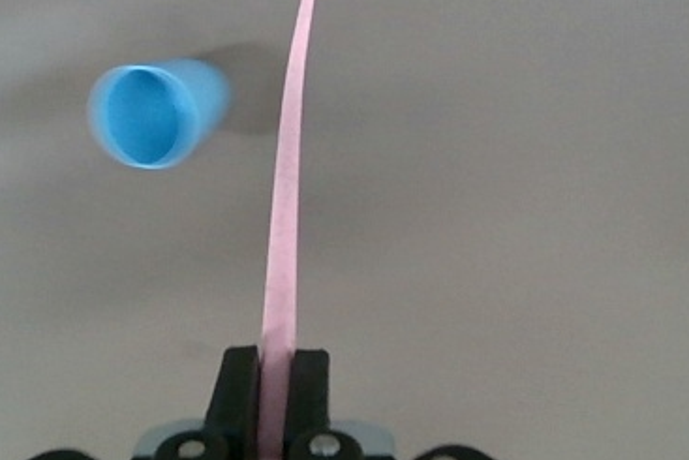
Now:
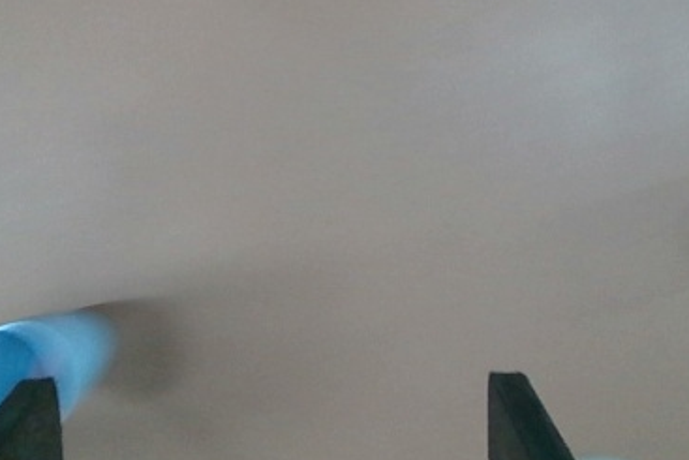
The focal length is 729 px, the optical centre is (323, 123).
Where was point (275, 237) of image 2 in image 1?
out of view
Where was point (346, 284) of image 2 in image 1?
[450, 0]
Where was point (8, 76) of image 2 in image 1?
out of view
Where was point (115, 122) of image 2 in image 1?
out of view
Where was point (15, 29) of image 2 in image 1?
out of view
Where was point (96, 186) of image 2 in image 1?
out of view
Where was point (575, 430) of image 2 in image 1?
out of view
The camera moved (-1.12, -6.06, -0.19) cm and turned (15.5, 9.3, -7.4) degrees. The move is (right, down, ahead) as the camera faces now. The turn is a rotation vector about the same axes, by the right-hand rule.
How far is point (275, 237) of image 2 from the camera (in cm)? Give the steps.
Same point in image 1: out of view, so can't triangulate
Estimated depth: about 58.0 cm
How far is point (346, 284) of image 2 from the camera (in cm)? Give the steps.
Same point in image 1: (450, 0)
Lens distortion: small
Without the rotation = (450, 0) rotated by (-15.5, -9.3, 7.4) degrees = (331, 208)
Shift in y = 208 - 284 = -76 px
Pixels from centre = 208 - 123 = 85 px
Depth = (focal length * move down - pixels from centre * move ahead) / shift = (729 * (-6.06) - 85 * (-0.19)) / (-76) = (-4417.74 - (-16.15)) / (-76) = -4401.59 / (-76) = 57.9 cm
